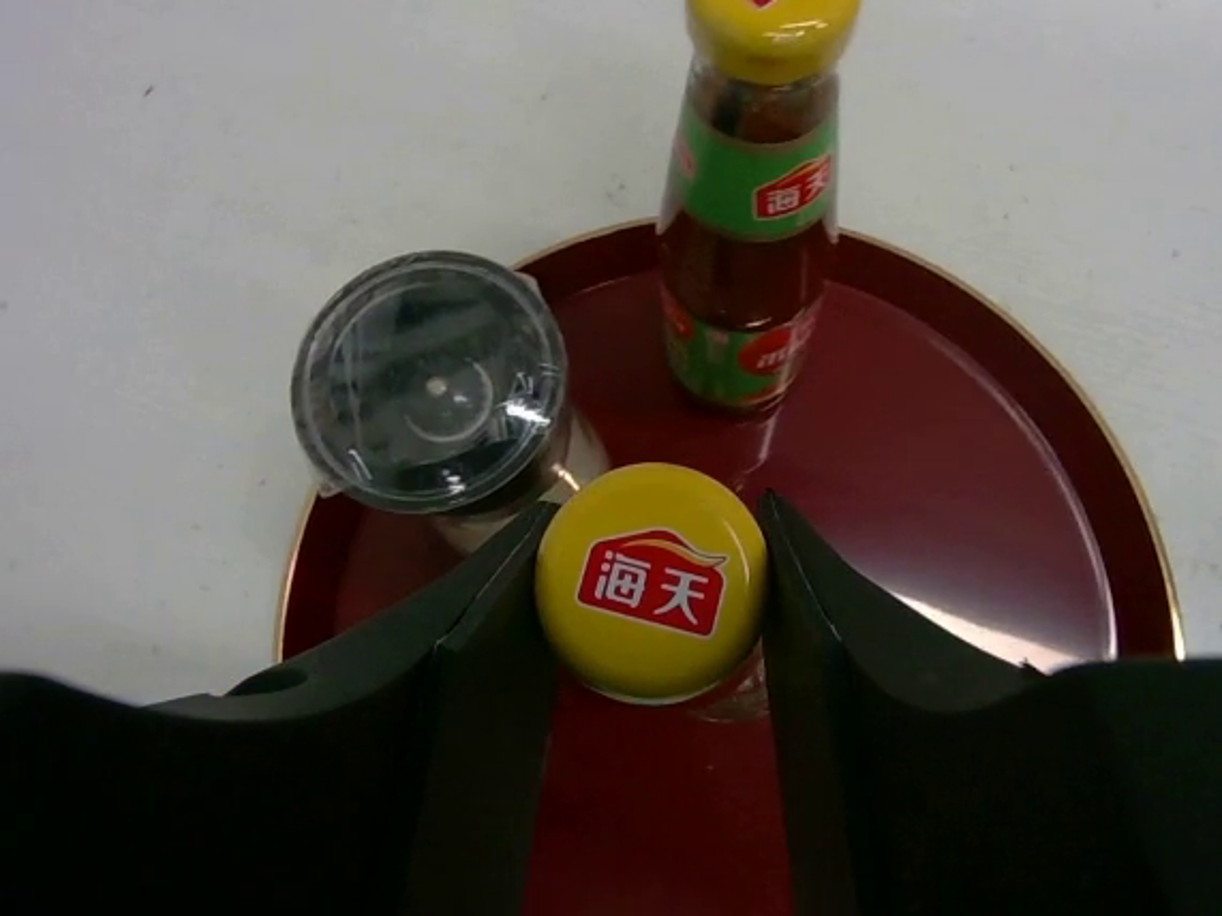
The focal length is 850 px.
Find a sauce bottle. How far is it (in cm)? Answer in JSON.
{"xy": [653, 581], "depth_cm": 11.4}
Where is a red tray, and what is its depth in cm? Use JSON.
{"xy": [942, 469], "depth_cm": 31.8}
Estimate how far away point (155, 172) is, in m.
0.364
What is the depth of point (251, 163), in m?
0.365
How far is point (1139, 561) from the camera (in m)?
0.292
